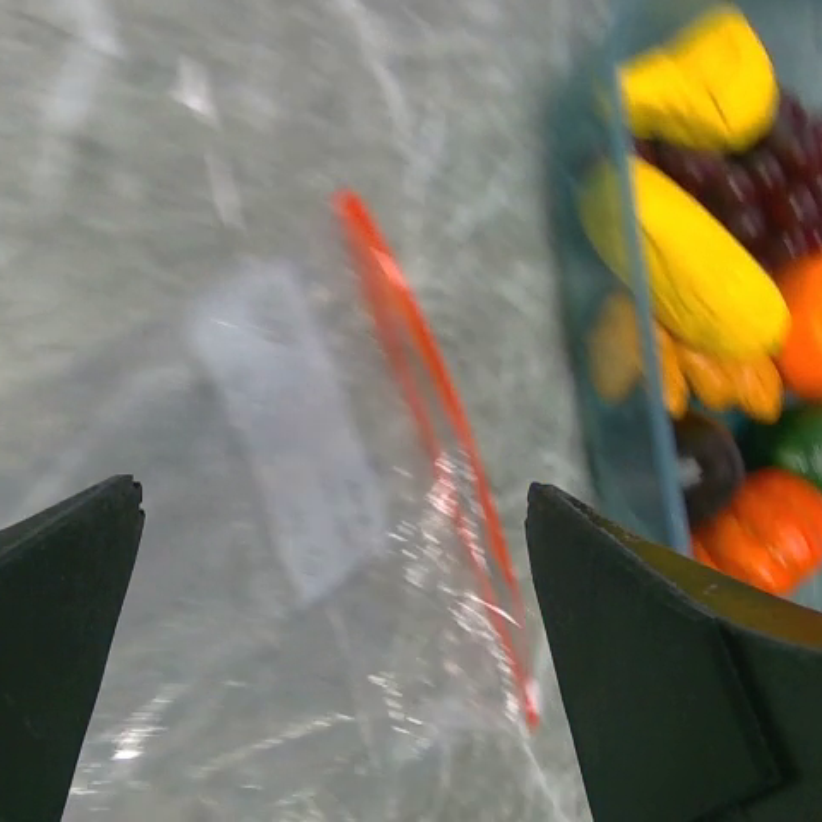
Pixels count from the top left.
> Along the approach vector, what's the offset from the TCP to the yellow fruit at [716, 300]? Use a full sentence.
For the fingertips to be even with the yellow fruit at [716, 300], the arm must advance 154 millimetres.
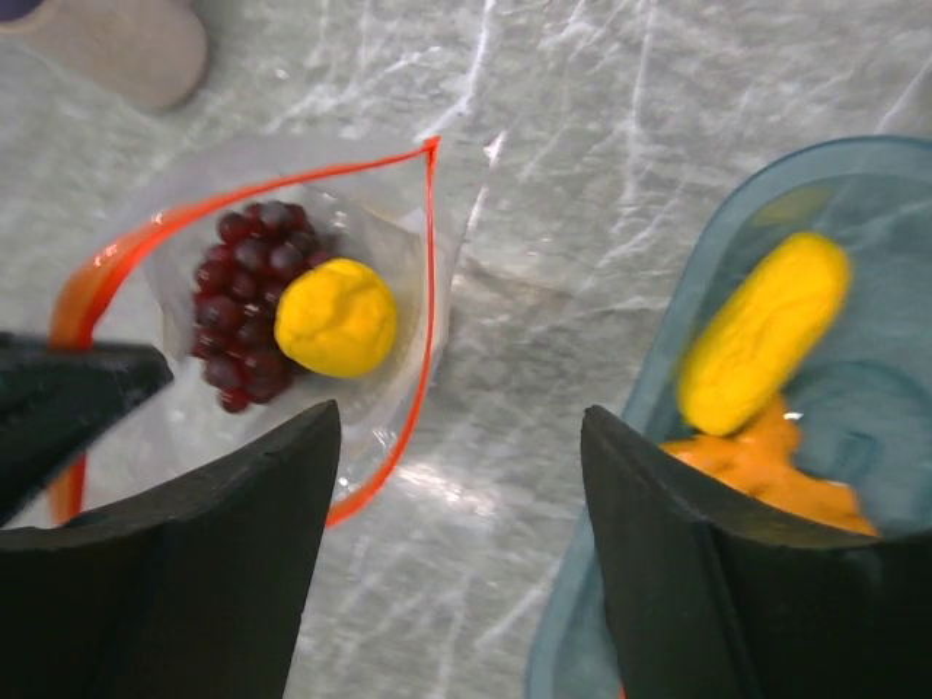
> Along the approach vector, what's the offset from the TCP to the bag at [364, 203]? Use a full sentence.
For the fingertips to be even with the bag at [364, 203], the arm must advance 253 millimetres.
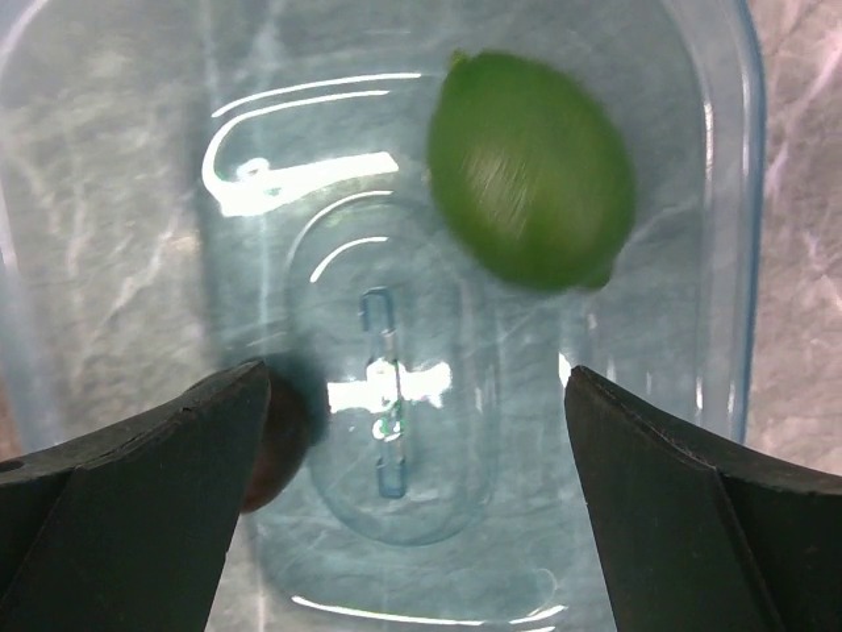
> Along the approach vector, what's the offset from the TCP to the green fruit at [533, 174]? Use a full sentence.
For the fingertips to be even with the green fruit at [533, 174], the arm must advance 53 millimetres.
